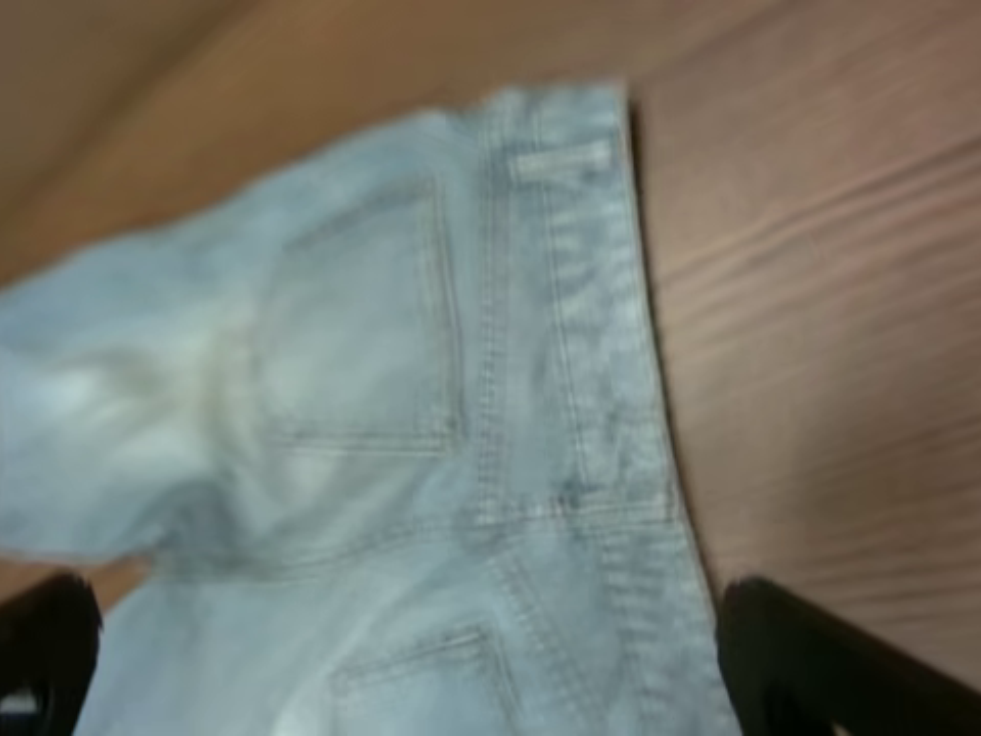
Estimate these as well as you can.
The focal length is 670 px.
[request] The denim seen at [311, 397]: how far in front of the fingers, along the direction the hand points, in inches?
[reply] 10.5 inches.
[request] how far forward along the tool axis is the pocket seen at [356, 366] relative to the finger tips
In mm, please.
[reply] 261 millimetres.
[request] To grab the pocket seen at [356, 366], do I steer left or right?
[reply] Left.
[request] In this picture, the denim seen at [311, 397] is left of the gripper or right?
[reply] Left.
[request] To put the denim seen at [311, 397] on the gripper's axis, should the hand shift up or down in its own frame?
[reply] Down.
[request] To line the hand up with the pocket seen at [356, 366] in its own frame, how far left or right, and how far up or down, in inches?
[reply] Left by 1.2 inches, down by 3.2 inches.
